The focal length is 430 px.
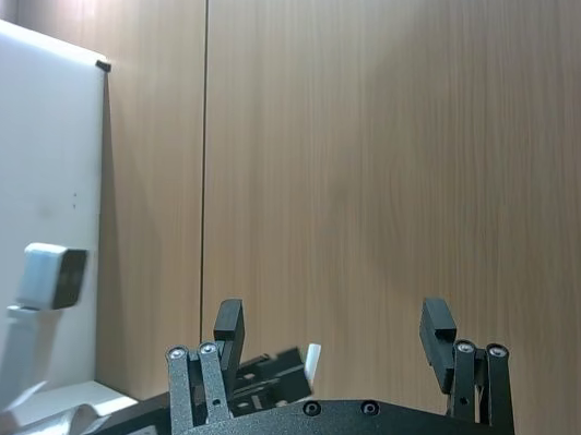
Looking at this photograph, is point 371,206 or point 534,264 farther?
point 371,206

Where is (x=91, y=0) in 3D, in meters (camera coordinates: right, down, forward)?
(-0.445, -0.486, 0.972)

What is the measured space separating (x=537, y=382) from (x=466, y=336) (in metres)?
0.067

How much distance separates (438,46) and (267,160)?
25.9 centimetres

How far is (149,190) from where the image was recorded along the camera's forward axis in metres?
0.783

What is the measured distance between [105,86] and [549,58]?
833 mm

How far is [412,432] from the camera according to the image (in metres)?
0.111

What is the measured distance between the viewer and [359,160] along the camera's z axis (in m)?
0.484

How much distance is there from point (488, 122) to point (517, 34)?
0.262 feet

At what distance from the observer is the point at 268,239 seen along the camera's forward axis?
579 mm

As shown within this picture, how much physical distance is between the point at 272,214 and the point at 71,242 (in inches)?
19.77

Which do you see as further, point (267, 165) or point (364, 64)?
point (267, 165)

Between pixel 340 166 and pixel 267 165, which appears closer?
pixel 340 166

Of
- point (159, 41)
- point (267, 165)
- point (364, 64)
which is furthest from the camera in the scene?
point (159, 41)

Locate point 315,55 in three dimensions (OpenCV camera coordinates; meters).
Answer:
(0.031, -0.202, 0.533)

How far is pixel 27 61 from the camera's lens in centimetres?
80.0

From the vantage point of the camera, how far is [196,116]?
69.4cm

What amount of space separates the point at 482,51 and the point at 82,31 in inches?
36.57

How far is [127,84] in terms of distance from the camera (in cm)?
84.8

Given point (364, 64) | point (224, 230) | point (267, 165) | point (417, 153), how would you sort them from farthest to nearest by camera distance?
point (224, 230)
point (267, 165)
point (364, 64)
point (417, 153)

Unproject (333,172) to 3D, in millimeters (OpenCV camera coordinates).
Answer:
(51, -53, 509)

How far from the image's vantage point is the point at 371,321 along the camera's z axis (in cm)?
46.4

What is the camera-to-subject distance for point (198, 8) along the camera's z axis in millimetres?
699
